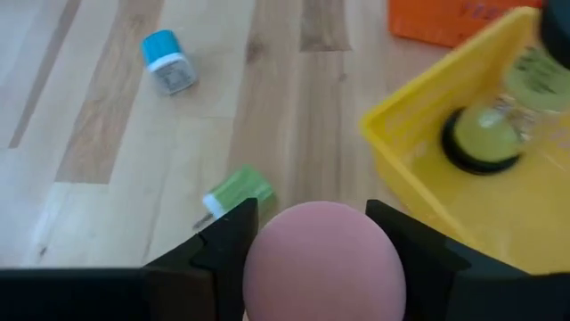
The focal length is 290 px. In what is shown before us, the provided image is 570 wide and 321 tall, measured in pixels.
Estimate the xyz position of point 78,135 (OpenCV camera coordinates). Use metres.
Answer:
(-0.164, -0.021, 0.228)

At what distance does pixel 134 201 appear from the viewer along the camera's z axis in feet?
0.661

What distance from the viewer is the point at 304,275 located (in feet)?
0.239

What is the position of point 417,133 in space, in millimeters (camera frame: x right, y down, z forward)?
(82, -19, 181)

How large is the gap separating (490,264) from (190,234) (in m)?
0.167

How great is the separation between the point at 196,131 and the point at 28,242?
139mm

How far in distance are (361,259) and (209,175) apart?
148mm

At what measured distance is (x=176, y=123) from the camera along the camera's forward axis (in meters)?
0.220

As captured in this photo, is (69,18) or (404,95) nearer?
(404,95)

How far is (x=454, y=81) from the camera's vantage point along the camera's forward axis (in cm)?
15.8

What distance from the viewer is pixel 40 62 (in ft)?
0.858

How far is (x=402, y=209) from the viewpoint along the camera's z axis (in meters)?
0.176

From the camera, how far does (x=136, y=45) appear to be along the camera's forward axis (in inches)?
10.01

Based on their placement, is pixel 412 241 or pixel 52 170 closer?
pixel 412 241

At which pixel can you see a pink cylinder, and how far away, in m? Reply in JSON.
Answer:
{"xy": [324, 259], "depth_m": 0.074}

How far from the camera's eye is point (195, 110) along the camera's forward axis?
8.74 inches

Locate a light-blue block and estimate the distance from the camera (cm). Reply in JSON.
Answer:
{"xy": [166, 61], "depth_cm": 20.5}

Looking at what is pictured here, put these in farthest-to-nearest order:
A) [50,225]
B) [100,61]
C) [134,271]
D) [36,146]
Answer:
[100,61], [36,146], [50,225], [134,271]

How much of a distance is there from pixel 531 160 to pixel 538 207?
29 millimetres
